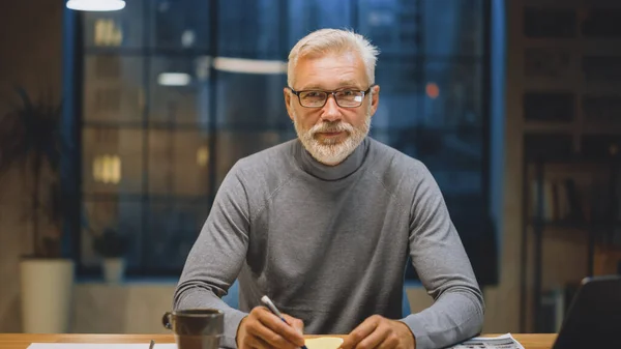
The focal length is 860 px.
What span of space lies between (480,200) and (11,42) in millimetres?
2955

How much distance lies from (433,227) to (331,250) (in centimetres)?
26

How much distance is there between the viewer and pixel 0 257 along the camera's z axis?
202 inches

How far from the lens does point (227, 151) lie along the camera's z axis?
522 cm

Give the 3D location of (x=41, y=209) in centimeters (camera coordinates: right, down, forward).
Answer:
(-159, 21, 512)

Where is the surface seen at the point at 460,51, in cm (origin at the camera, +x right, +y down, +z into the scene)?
(91, -75, 523)

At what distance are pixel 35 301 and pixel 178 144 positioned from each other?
48.4 inches

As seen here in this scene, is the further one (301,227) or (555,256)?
(555,256)

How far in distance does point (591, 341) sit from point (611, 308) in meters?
0.06

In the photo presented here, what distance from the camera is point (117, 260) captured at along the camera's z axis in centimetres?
519

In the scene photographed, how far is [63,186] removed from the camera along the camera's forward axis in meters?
5.13

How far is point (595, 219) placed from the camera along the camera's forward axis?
5.22 meters

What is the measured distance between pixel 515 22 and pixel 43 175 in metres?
2.93

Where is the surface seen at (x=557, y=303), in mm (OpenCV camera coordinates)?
(1484, 778, 5195)

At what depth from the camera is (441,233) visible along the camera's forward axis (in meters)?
2.01

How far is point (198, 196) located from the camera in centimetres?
524

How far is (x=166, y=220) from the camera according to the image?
5250mm

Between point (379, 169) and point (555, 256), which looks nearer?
point (379, 169)

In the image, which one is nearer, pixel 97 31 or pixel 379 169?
pixel 379 169

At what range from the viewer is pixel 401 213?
6.91 ft

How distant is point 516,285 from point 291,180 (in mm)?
3341
